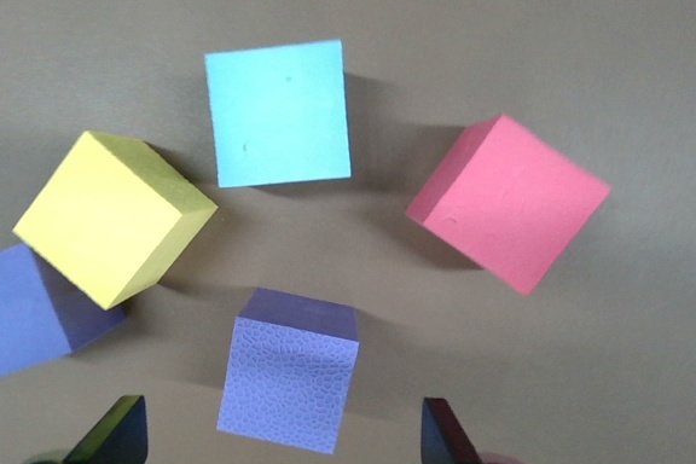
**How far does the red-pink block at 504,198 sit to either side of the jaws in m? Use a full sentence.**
Taken left-right from the claw, the red-pink block at 504,198 is located 0.096 m to the right.

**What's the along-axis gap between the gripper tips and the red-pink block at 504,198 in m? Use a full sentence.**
Counting only the direction the gripper points, the red-pink block at 504,198 is ahead of the jaw tips by 0.052 m.

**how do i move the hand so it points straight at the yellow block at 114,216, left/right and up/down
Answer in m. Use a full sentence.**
The planar move that aligns the end effector with the yellow block at 114,216 is 0.083 m to the left and 0.071 m up.

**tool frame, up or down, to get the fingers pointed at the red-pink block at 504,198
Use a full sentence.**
For pointing at the red-pink block at 504,198, the required vertical shift in the gripper's frame is up.

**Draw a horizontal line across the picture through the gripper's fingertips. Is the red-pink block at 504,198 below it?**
No.

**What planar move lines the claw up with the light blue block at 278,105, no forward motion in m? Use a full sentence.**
The planar move that aligns the end effector with the light blue block at 278,105 is 0.005 m to the left and 0.121 m up.

